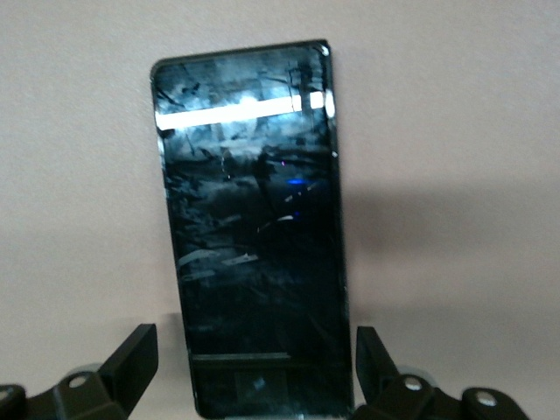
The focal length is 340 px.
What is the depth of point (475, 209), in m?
0.14
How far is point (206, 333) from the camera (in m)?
0.14
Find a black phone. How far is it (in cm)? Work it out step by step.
Position in the image: (246, 115)
Edges: (172, 239), (341, 227)
Size in the image = √((341 − 172)² + (239 − 227)²) = 169 px
Real size ≈ 6.9 cm
Depth = focal length × real size / size in the image = 340 × 6.9 / 169 = 13.9 cm
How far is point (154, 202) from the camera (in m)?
0.15
